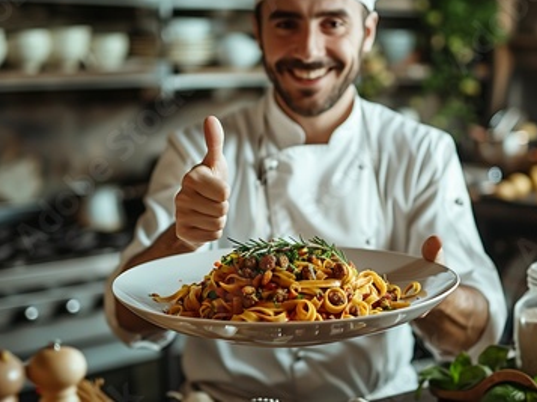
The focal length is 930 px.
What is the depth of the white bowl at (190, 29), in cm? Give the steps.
Edge pixels: (163, 30), (211, 28)
True span ~ 20.4 cm
Apparent span = sqrt((211 - 163)**2 + (30 - 28)**2) = 48 px
Distance from the camera = focal length * true span / apparent span = 930 * 20.4 / 48 = 395.2 cm
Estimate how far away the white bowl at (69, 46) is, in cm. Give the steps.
Edge pixels: (71, 25), (71, 73)
True span ~ 18.7 cm
Apparent span = 73 - 25 = 48 px
Distance from the camera = focal length * true span / apparent span = 930 * 18.7 / 48 = 362.3 cm
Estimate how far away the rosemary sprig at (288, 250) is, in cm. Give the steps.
Edge pixels: (233, 247), (340, 251)
True span ~ 18.4 cm
Apparent span = sqrt((340 - 233)**2 + (251 - 247)**2) = 107 px
Distance from the camera = focal length * true span / apparent span = 930 * 18.4 / 107 = 159.9 cm
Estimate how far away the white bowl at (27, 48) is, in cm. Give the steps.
Edge pixels: (30, 28), (30, 74)
True span ~ 17.4 cm
Apparent span = 74 - 28 = 46 px
Distance from the camera = focal length * true span / apparent span = 930 * 17.4 / 46 = 351.8 cm
